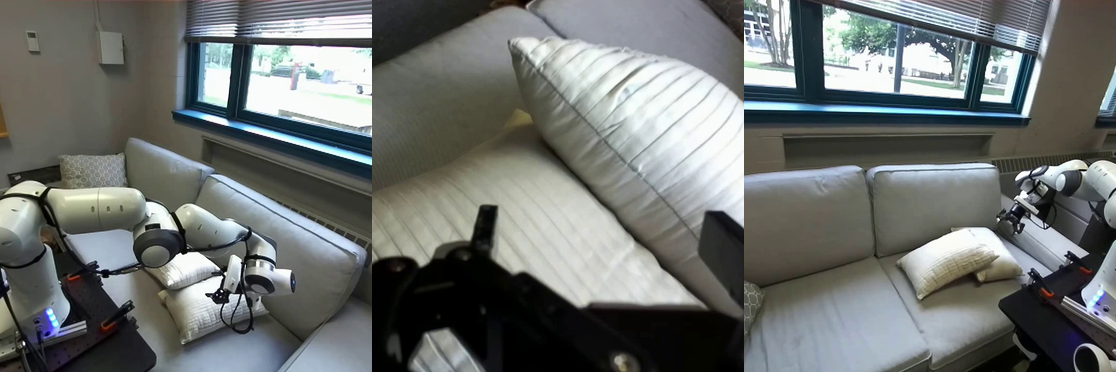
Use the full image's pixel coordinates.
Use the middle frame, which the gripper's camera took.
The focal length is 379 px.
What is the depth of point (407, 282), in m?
0.101
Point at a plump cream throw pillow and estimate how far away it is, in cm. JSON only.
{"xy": [653, 145], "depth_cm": 28.9}
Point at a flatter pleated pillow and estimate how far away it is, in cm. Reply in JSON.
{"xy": [539, 222], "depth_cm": 27.8}
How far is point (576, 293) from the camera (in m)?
0.259
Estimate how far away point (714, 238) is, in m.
0.149
